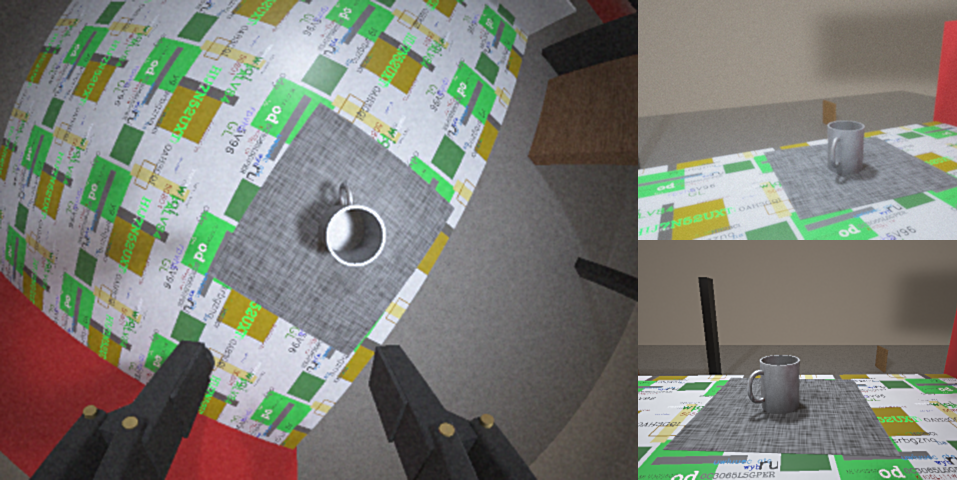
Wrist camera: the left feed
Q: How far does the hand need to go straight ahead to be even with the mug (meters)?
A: 0.380 m
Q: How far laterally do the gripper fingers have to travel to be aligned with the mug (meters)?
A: right 0.106 m
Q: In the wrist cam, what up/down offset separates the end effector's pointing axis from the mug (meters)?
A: up 0.011 m
